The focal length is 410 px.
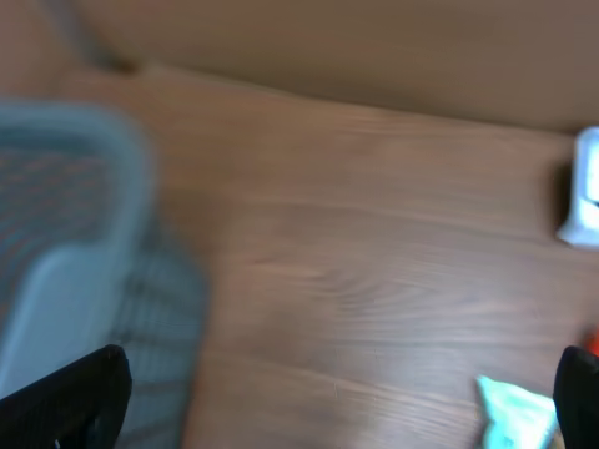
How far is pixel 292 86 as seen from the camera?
2.040ft

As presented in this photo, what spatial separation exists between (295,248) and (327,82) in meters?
0.257

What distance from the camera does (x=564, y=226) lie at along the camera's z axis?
0.479 meters

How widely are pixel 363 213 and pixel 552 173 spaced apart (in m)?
0.265

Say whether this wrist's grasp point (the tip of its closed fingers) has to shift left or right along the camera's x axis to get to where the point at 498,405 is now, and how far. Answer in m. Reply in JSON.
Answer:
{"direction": "right", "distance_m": 0.205}

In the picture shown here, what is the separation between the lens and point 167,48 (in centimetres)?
66.5

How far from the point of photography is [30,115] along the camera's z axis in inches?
12.04

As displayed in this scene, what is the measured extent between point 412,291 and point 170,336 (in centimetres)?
28.1

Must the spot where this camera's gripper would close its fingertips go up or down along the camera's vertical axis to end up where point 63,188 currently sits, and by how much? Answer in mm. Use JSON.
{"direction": "up", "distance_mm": 67}

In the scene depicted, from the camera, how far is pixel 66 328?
0.505 m

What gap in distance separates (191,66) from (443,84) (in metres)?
0.404

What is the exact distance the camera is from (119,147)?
0.288 m

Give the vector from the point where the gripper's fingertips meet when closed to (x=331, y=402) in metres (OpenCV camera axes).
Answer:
(0.029, 0.170, 0.367)

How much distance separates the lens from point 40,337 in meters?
0.507

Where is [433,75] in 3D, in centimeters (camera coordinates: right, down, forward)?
(18.0, -20.0, 53.0)

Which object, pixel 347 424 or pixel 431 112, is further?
pixel 431 112

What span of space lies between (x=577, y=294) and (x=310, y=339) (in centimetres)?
33.1

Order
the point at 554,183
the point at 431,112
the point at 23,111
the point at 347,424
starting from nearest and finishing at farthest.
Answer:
the point at 23,111, the point at 347,424, the point at 554,183, the point at 431,112

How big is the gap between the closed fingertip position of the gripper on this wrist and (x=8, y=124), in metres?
0.321

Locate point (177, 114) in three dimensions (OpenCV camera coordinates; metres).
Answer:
(-0.184, -0.168, 0.636)

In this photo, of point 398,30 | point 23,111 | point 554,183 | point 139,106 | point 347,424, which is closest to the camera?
point 23,111

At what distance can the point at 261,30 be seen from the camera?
0.561m

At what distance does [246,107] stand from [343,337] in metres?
0.367

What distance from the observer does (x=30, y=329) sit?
51.3cm

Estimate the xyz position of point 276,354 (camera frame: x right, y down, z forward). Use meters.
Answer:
(-0.027, 0.156, 0.489)

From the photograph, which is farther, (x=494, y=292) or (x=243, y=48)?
(x=243, y=48)

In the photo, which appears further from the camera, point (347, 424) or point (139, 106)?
point (139, 106)
